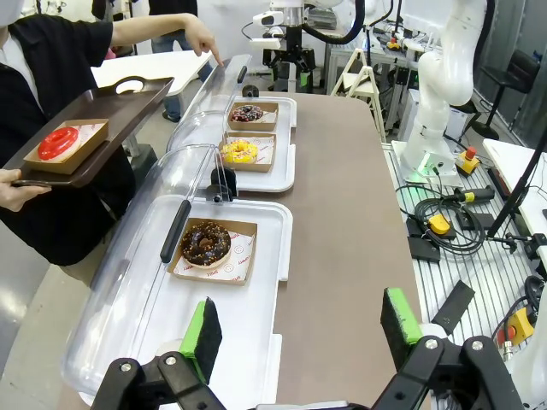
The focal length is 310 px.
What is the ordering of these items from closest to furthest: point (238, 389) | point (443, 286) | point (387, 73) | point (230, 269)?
point (238, 389)
point (230, 269)
point (443, 286)
point (387, 73)

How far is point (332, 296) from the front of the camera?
54.1 cm

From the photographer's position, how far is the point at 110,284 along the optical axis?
47.6 centimetres

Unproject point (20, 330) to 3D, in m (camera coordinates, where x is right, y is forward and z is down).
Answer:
(-1.299, 1.178, 0.631)

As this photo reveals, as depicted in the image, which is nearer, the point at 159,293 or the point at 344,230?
the point at 159,293

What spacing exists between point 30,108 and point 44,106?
0.135 feet

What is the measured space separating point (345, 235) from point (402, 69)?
2109 millimetres

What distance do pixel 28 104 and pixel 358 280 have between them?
710 mm

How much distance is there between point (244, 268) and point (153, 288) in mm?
166

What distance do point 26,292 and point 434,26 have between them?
3261mm

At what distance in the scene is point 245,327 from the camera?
1.552ft

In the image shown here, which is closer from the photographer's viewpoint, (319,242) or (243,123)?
(319,242)

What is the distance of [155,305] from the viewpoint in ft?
1.535

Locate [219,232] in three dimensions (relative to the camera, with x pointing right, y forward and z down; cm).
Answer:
(-8.8, 56.8, 3.9)

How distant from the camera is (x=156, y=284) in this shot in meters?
0.496

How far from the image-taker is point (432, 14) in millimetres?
1772

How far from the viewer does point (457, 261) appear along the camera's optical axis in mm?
796

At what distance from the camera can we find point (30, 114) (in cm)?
42.8

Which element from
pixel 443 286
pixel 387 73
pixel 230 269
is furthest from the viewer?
pixel 387 73

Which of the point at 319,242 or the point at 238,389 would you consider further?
the point at 319,242

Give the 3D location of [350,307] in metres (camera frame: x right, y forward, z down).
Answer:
(0.151, 0.526, 0.173)

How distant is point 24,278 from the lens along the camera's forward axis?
1.389 m

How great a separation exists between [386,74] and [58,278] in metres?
2.742
